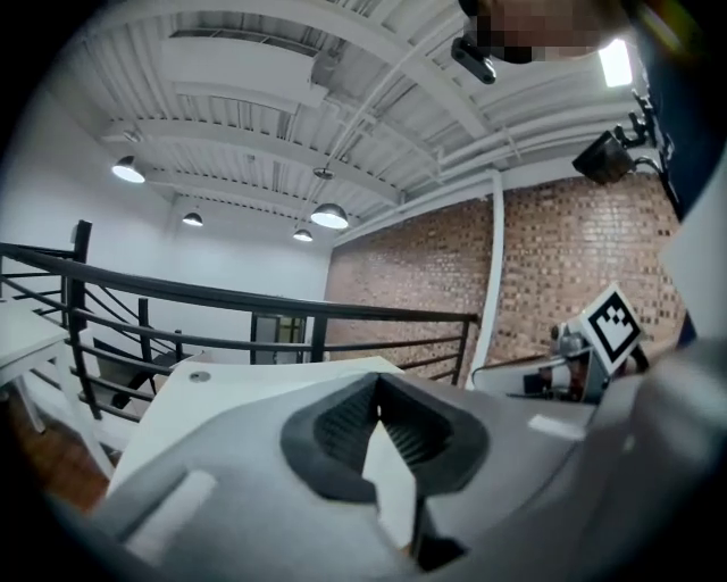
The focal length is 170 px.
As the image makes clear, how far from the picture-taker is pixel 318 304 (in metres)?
0.78

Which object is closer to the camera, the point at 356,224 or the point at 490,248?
the point at 490,248

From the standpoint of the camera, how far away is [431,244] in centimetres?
223.4

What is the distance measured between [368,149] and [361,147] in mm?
98

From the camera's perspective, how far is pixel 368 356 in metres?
3.04

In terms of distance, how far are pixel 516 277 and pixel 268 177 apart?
4262 millimetres

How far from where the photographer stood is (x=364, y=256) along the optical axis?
377.3 centimetres

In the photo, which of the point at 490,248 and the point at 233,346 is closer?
the point at 233,346

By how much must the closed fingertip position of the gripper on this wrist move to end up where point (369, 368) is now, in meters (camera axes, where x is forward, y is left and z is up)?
(0.548, 0.010, -0.270)

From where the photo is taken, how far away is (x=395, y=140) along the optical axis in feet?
5.49

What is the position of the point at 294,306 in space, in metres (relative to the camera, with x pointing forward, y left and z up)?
(0.726, 0.338, -0.075)

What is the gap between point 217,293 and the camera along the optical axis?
1.826 ft

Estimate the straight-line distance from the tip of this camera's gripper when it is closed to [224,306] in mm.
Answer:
777

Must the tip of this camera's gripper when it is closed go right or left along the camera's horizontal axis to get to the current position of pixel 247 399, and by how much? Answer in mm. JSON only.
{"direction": "left", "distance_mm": 318}

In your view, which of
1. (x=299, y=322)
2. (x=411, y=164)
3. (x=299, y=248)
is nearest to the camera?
(x=411, y=164)

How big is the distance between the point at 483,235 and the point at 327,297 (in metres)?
4.67

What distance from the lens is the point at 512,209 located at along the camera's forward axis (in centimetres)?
132.9

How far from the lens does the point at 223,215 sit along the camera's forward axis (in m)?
3.83

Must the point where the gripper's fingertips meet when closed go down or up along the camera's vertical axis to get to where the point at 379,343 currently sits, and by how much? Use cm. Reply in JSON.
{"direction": "down", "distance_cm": 28.3}

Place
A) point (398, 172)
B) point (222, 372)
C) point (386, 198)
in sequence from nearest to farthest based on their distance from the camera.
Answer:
1. point (222, 372)
2. point (398, 172)
3. point (386, 198)

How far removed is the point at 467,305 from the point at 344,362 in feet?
5.07

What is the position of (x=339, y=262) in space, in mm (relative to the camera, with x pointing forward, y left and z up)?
(5017, 934, 828)

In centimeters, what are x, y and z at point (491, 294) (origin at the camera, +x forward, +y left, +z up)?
(136.6, -109.9, -4.9)

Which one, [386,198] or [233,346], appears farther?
[386,198]

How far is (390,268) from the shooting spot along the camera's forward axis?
292.7cm

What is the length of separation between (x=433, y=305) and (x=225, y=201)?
5.96 meters

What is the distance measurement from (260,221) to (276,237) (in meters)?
0.69
